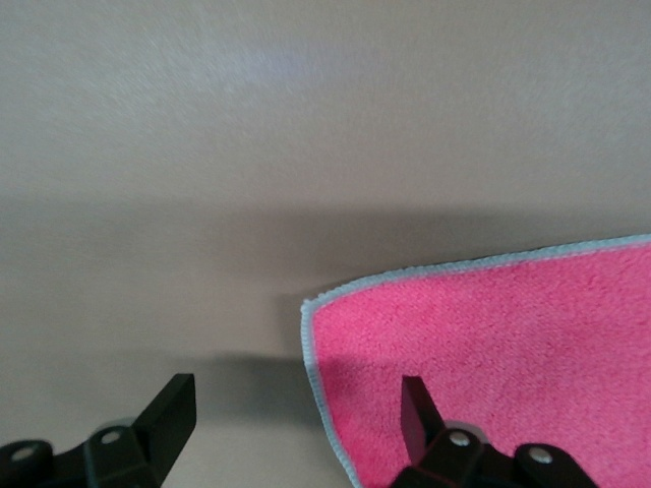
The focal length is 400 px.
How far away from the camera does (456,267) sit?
0.551 feet

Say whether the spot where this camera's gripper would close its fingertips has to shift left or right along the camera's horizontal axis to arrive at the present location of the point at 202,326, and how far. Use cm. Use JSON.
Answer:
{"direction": "left", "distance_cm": 4.5}

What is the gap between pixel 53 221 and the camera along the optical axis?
164mm

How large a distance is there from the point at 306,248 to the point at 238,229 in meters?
0.030

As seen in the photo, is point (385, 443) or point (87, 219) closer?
point (87, 219)

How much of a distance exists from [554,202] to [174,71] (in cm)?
16.3

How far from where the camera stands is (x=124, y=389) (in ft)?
0.592

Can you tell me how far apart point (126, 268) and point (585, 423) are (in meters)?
0.221

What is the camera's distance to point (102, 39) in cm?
15.0

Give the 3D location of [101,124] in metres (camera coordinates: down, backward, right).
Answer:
(-0.049, -0.156, -0.091)

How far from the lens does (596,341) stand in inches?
6.88

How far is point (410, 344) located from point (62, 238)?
15.7 cm

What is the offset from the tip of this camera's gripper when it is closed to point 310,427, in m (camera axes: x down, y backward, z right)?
(0.026, -0.021, 0.003)

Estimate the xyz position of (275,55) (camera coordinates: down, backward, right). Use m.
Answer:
(-0.074, -0.151, -0.020)

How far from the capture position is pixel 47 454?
0.331 ft

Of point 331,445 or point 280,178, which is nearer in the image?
point 280,178

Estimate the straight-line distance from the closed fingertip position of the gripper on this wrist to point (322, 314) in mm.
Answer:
32

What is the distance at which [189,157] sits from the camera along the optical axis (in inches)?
6.26

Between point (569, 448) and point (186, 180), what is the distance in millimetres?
214

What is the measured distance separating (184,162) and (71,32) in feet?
0.207

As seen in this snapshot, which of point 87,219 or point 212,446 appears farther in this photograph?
point 212,446

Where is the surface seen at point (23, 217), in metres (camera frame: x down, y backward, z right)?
(-0.012, -0.164, -0.128)

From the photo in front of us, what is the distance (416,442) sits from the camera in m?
0.124

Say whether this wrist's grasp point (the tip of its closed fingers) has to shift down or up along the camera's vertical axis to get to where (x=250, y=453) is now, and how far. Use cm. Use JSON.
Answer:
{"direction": "down", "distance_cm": 4.0}

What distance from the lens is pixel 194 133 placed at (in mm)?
157
